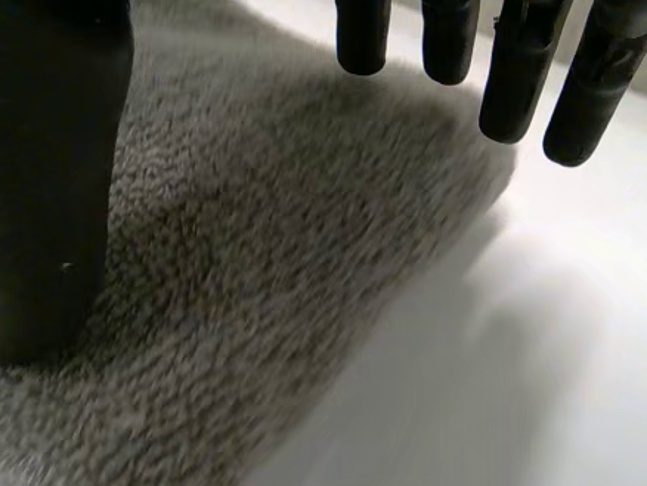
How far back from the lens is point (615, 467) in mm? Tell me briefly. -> Point (615, 467) sits about 155 millimeters away.
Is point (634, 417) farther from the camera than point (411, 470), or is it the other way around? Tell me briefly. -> My answer is point (634, 417).
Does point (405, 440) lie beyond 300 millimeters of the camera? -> No
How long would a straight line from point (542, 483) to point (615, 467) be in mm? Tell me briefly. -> Somewhere around 24 millimeters.
